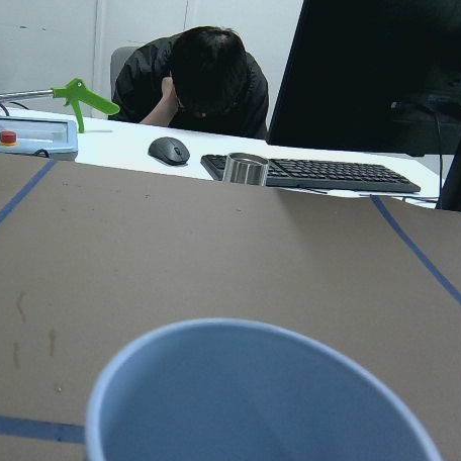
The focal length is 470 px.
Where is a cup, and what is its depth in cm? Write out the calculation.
Position in the image: (244, 167)
Opposite edges: (226, 166), (267, 171)
Size in pixels = √((267 - 226)² + (171 - 166)²) = 41 px
Actual size ≈ 5.4 cm
Distance from the camera = focal length · actual size / size in pixels = 470 · 5.4 / 41 = 61.9 cm
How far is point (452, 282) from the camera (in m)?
0.418
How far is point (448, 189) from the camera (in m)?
0.667
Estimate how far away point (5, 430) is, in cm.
22.2
